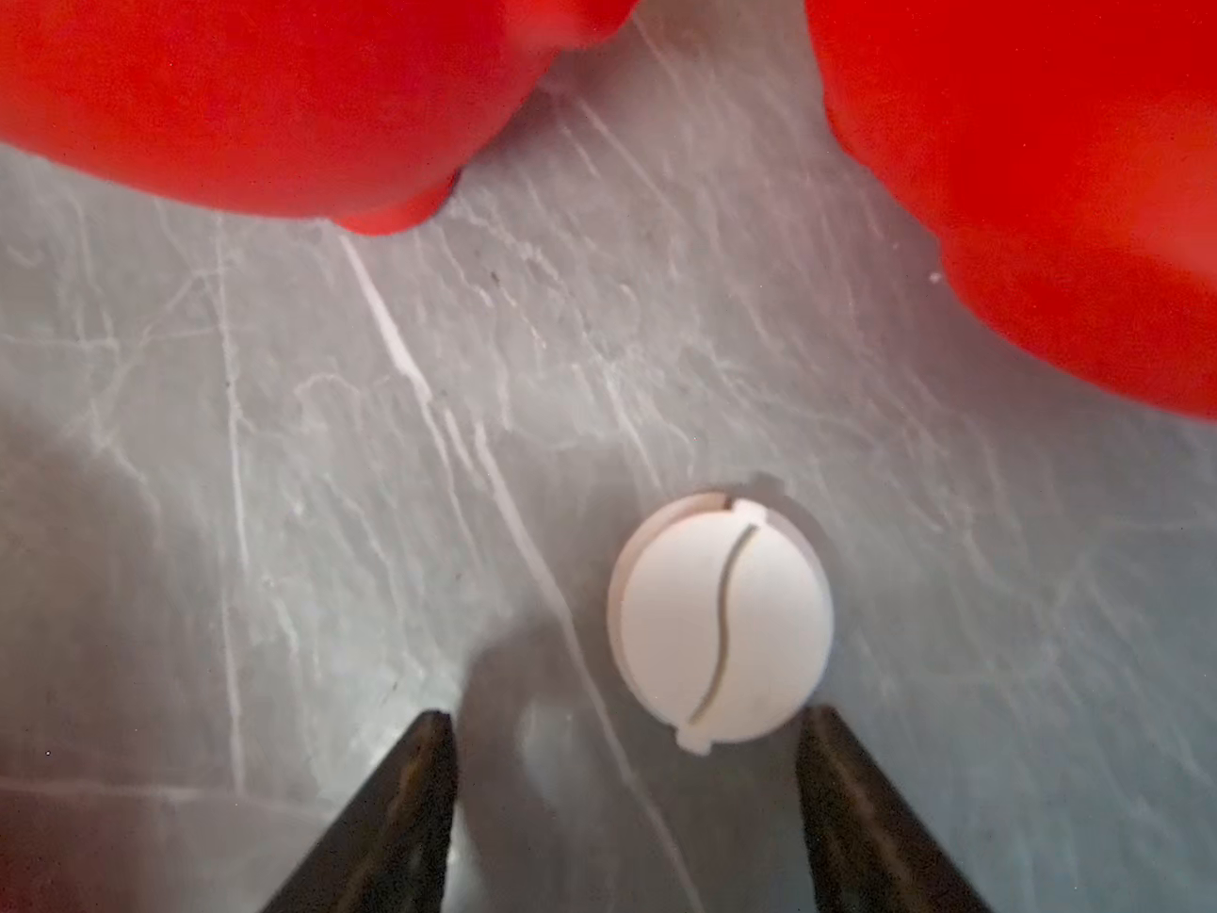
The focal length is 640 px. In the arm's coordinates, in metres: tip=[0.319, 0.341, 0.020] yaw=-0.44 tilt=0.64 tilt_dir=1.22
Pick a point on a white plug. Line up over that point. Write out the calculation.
White plug: at (721, 621)
Going straight down, the gripper lands at: (635, 733)
Offset right in the picture ~ 0.013 m
Offset up in the picture ~ 0.016 m
Picture right, in the arm's axes = (cos(yaw), sin(yaw)) = (cos(-0.44), sin(-0.44)) = (0.905, -0.426)
Picture up, in the arm's axes = (-sin(yaw), cos(yaw)) = (0.426, 0.905)
Move = offset right * picture right + offset up * picture up = 0.013 * (0.905, -0.426) + 0.016 * (0.426, 0.905) = (0.019, 0.009) m
Goal = tip + move = (0.319, 0.341) + (0.019, 0.009) = (0.338, 0.350) m
Distance to move = sqrt(0.019**2 + 0.009**2) = 0.021 m
Lined up before the move (within 0.02 m)? 0.021 >= 0.02, so no
